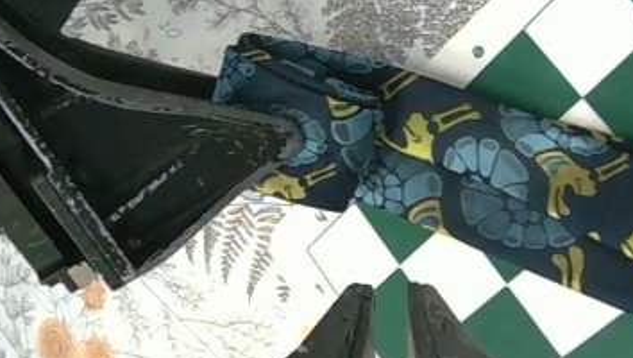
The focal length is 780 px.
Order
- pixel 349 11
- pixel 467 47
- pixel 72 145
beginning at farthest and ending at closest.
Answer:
pixel 349 11, pixel 467 47, pixel 72 145

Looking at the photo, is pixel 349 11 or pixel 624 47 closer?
pixel 624 47

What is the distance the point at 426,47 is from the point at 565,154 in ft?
0.269

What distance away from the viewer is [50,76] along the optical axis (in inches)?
9.32

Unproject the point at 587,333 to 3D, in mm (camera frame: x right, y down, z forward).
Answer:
(108, 62, 298)

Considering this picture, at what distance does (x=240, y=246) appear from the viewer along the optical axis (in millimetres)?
406

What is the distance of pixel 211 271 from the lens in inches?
16.51

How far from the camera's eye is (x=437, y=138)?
1.034ft

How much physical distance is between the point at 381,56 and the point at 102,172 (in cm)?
14.3

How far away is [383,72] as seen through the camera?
13.05 inches

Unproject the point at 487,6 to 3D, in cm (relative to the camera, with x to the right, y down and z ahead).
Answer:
(7.1, -7.1, 31.5)

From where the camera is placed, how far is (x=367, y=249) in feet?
1.176

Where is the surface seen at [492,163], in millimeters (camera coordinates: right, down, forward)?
(71, -6, 305)

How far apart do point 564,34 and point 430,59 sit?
0.060 m

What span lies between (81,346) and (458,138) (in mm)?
296

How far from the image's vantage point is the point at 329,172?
0.304m

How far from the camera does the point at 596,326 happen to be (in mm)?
295

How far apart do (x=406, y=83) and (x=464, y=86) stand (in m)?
0.024

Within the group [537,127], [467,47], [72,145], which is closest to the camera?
[72,145]

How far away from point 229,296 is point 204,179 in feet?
0.496

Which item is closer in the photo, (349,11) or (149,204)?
(149,204)

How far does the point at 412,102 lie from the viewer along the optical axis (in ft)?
1.051

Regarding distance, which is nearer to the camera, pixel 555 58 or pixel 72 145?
pixel 72 145
